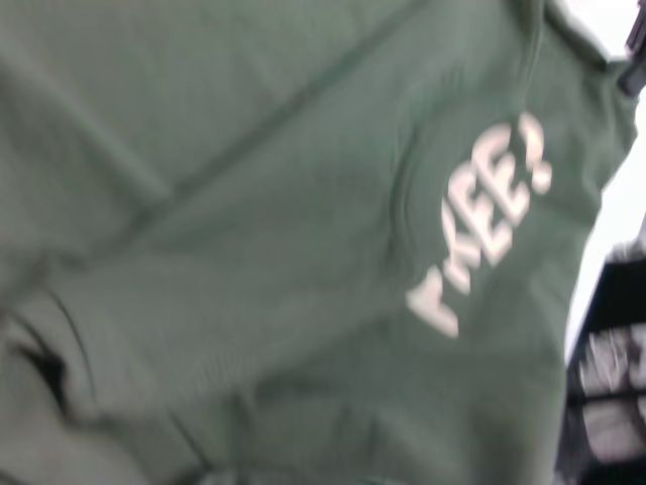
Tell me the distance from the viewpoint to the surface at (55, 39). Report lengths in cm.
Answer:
24.0 centimetres
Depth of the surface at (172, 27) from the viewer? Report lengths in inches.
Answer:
10.7 inches
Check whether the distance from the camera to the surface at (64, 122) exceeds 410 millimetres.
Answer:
No
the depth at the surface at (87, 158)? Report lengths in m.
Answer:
0.232 metres
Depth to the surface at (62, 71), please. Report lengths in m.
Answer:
0.237 metres
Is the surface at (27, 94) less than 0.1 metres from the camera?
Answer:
No
